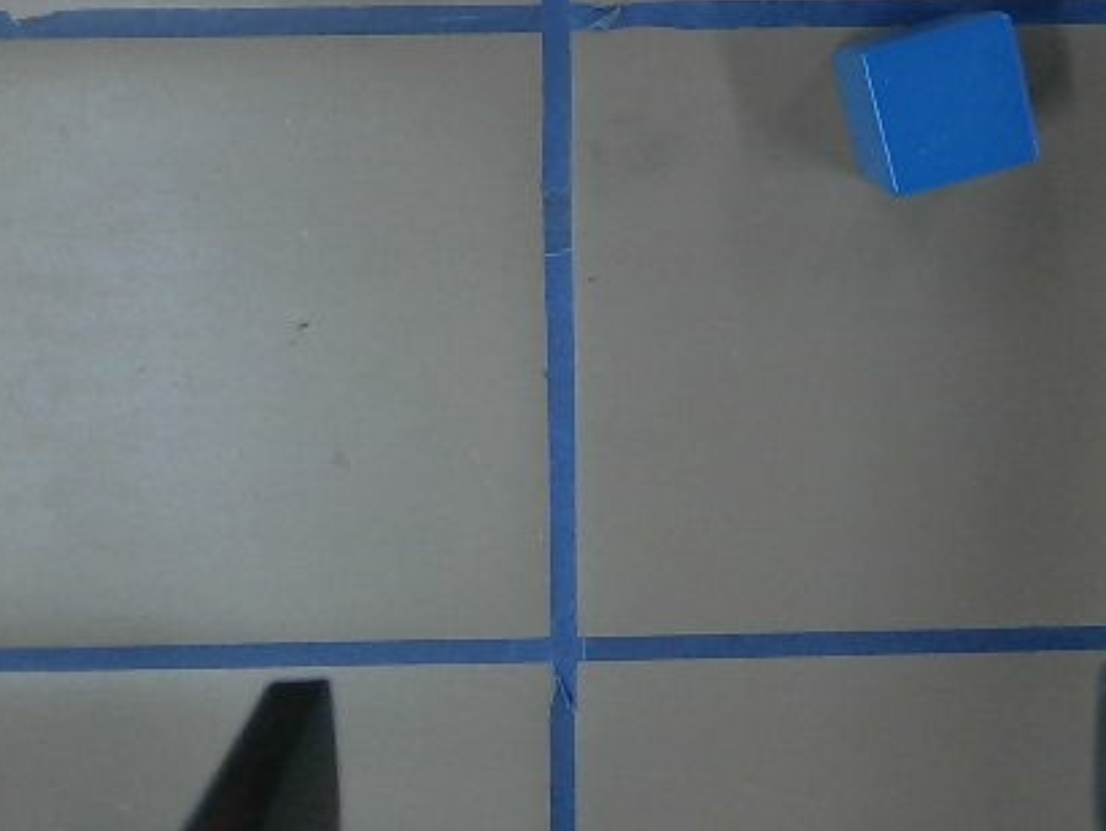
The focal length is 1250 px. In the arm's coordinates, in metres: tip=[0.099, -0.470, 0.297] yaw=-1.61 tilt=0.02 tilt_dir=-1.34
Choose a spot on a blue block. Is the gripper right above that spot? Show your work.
Blue block: at (937, 98)
Spot straight below the gripper: (633, 318)
Offset right in the image ≈ 0.097 m
Offset up in the image ≈ 0.077 m
Image right, in the arm's axes = (cos(yaw), sin(yaw)) = (cos(-1.61), sin(-1.61)) = (-0.039, -0.999)
Image up, in the arm's axes = (-sin(yaw), cos(yaw)) = (0.999, -0.039)
Move = offset right · image right + offset up · image up = 0.097 · (-0.039, -0.999) + 0.077 · (0.999, -0.039) = (0.073, -0.100) m
Target = tip + move = (0.099, -0.470) + (0.073, -0.100) = (0.172, -0.570) m
Length of the move = √(0.073² + (-0.100)²) = 0.124 m
Lined up (within 0.02 m)? 0.124 ≥ 0.02, so no
